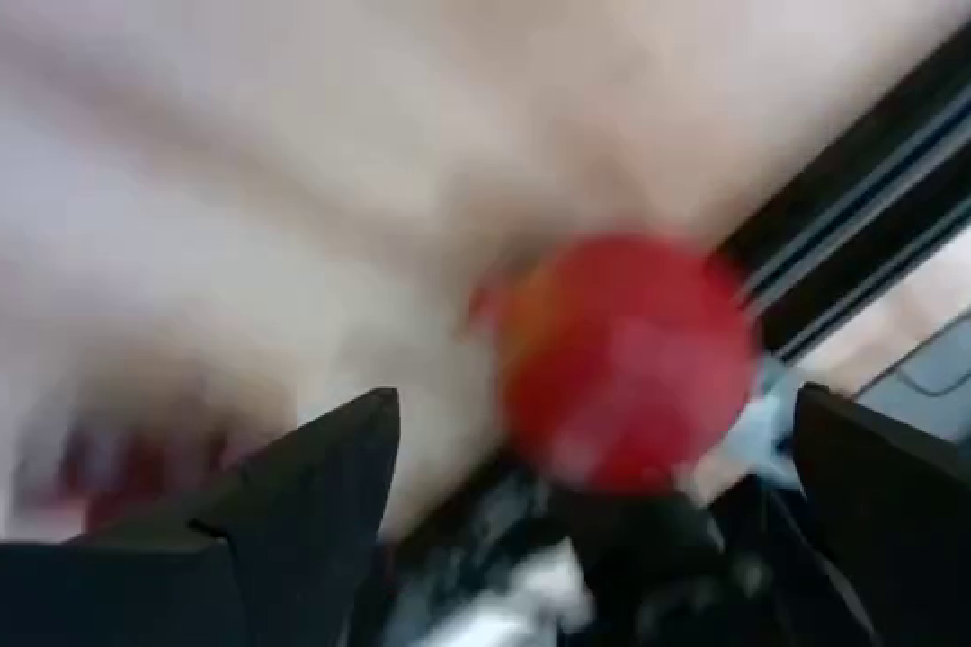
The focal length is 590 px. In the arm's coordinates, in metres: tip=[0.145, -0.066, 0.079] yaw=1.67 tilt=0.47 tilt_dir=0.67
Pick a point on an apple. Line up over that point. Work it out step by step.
Apple: pixel (628, 362)
Going straight down, the gripper lands at: (503, 173)
Error right in the picture ≈ 0.019 m
Error up in the picture ≈ -0.023 m
Picture right, in the arm's axes = (cos(yaw), sin(yaw)) = (cos(1.67), sin(1.67)) = (-0.099, 0.995)
Picture up, in the arm's axes = (-sin(yaw), cos(yaw)) = (-0.995, -0.099)
Move = error right × picture right + error up × picture up = 0.019 × (-0.099, 0.995) + (-0.023) × (-0.995, -0.099) = (0.021, 0.021) m
Target = tip + move = (0.145, -0.066) + (0.021, 0.021) = (0.166, -0.045) m
Distance to move = √(0.021² + 0.021²) = 0.030 m
Lined up already (within 0.02 m)? 0.030 ≥ 0.02, so no
